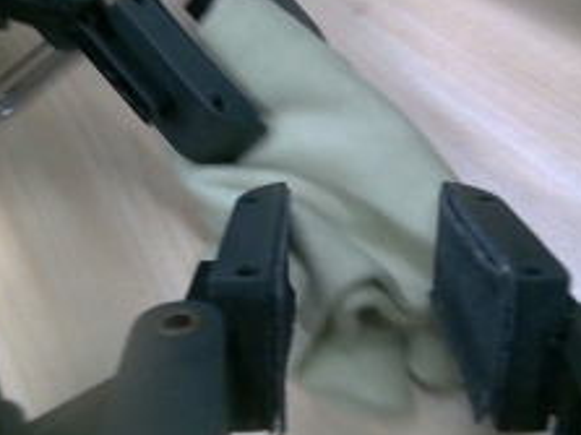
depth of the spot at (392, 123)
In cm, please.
About 9.7 centimetres

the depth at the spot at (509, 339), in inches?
About 2.7 inches

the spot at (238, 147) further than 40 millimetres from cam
Yep

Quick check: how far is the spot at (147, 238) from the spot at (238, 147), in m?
About 0.069 metres

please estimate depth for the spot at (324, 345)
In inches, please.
About 3.9 inches

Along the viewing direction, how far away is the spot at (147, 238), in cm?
About 16.4 centimetres

